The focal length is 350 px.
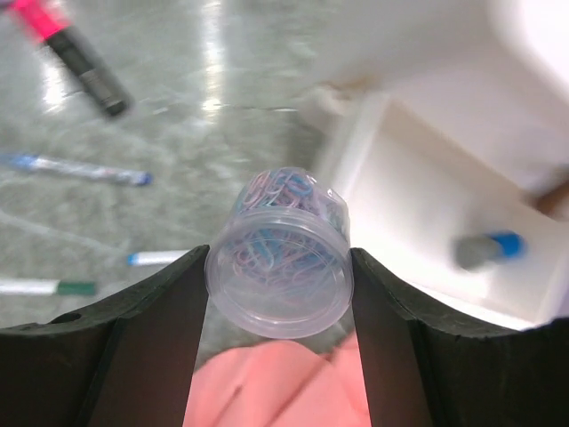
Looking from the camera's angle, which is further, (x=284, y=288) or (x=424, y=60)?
(x=424, y=60)

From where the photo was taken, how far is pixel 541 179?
24.8 centimetres

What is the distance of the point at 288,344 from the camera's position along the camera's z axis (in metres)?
0.377

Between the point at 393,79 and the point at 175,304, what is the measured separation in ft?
0.588

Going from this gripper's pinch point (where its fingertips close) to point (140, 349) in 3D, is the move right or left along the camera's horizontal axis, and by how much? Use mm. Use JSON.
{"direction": "left", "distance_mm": 30}

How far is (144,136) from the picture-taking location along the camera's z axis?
32.6 cm

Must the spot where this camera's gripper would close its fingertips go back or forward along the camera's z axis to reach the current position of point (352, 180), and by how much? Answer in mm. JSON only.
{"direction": "forward", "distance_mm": 86}

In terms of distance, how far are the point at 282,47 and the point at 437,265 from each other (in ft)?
0.895

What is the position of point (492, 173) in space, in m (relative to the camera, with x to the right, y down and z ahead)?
(0.160, -0.031, 0.275)

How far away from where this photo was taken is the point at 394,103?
0.237 meters

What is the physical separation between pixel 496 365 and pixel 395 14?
0.205 metres

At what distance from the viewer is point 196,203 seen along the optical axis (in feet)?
1.144

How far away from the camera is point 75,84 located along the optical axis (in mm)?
303

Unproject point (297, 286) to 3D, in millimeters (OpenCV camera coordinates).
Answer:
(2, 30, 142)

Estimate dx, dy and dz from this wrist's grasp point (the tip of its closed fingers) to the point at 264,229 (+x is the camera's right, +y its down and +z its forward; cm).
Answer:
(-0.5, -1.2, -1.8)

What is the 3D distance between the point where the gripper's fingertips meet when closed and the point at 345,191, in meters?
0.101

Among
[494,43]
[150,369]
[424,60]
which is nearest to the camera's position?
[150,369]

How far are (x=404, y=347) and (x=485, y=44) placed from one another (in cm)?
13.4

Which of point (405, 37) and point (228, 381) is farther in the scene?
point (228, 381)

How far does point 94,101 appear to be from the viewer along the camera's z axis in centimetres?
31.0

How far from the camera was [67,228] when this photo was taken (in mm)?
315

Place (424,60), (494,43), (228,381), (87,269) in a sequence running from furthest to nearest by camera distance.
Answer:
1. (228,381)
2. (87,269)
3. (424,60)
4. (494,43)

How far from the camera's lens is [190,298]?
0.387 feet

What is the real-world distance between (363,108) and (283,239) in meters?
0.140

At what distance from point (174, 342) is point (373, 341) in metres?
0.059

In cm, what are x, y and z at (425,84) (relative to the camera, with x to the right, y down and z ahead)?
(7.6, -7.2, 19.6)

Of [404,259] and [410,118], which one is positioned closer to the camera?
[410,118]
